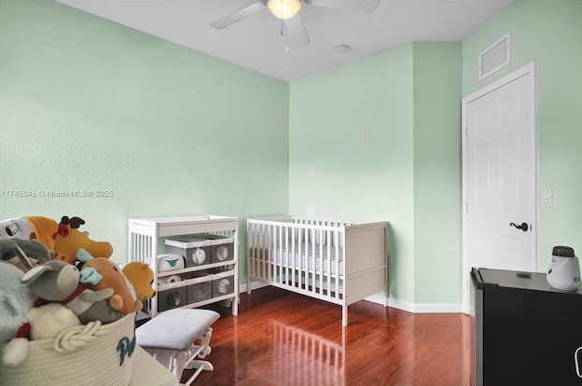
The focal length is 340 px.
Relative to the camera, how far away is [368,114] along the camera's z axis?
3.35 meters

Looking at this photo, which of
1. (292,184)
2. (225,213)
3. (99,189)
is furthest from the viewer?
(292,184)

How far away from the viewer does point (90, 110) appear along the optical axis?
2.55 meters

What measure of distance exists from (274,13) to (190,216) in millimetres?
1890

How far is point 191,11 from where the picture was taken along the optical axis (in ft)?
8.21

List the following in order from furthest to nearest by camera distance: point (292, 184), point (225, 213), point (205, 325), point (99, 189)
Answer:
point (292, 184) > point (225, 213) > point (99, 189) > point (205, 325)

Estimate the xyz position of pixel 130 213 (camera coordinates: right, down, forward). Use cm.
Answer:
(-132, 16, 275)

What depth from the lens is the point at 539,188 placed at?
7.00ft

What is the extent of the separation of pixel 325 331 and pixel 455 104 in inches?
89.1

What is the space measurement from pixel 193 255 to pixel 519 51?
2814 mm

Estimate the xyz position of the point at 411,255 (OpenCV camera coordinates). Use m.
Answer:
(1.10, 0.57, 3.05)

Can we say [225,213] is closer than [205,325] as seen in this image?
No

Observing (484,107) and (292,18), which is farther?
(484,107)

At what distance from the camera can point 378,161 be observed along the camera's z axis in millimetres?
3282

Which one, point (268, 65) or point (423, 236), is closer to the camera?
point (423, 236)

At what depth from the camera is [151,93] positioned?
114 inches

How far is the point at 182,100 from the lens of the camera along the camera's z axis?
3102 millimetres

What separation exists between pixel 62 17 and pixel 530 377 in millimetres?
3532

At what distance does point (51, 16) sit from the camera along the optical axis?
7.78 ft

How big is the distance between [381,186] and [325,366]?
1.78m

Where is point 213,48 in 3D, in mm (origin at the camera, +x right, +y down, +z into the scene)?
(-727, -1354, 3141)

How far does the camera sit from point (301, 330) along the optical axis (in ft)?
8.62

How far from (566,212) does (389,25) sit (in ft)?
6.03
